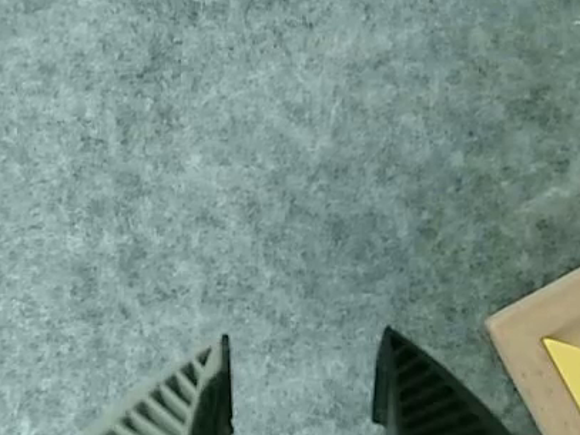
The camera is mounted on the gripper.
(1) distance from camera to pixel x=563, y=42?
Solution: 17.5 cm
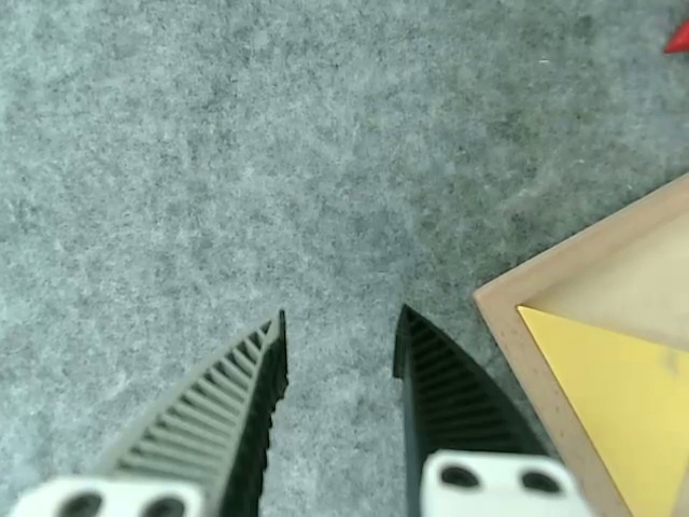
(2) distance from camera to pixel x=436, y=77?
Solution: 17.0 cm
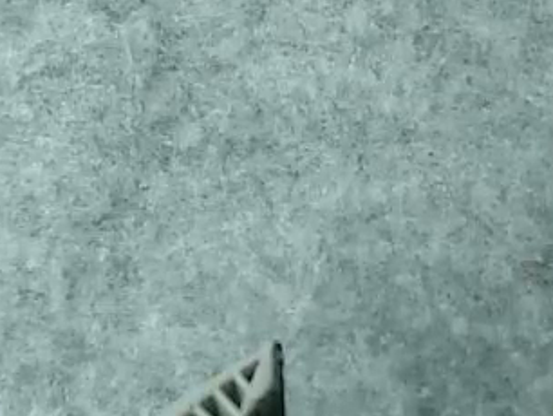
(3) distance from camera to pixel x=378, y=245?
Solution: 19.1 cm
